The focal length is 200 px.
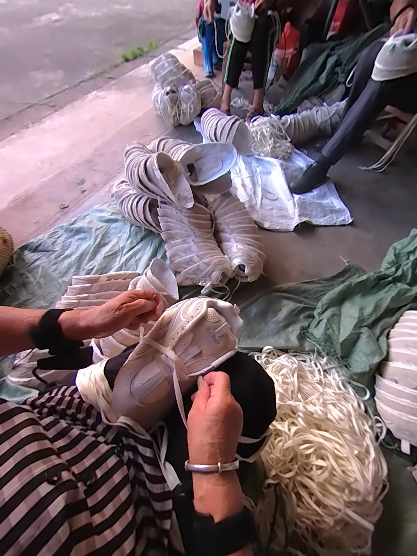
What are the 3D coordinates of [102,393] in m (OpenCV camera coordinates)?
(-0.172, 0.188, 0.332)

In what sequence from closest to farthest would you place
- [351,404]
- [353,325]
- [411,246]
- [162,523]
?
[162,523], [351,404], [353,325], [411,246]

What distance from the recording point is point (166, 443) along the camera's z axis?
323mm

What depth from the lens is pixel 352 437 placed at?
538mm

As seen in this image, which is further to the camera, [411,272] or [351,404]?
[411,272]

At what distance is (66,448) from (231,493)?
19.3cm

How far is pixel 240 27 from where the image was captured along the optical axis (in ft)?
4.110

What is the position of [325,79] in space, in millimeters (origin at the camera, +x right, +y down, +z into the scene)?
(805, -1363, 1406)

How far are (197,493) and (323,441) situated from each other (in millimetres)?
480

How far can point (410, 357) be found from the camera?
618 millimetres

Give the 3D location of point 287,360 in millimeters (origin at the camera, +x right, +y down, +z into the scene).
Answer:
(267, 281, 697)

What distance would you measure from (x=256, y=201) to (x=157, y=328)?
99.3cm

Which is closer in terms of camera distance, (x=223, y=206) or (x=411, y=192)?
(x=223, y=206)

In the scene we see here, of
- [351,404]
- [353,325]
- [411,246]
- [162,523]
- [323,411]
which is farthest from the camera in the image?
[411,246]

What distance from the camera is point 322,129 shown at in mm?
1393

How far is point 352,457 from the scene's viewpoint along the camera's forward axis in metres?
0.494

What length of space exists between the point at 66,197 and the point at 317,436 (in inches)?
62.53

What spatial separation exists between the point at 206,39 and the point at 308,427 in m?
2.998

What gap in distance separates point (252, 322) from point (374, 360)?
397 millimetres

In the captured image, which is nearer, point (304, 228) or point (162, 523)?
point (162, 523)

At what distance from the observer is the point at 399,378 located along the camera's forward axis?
617 millimetres

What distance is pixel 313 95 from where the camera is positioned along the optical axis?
4.834 feet

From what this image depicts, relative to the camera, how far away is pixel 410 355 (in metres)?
0.619
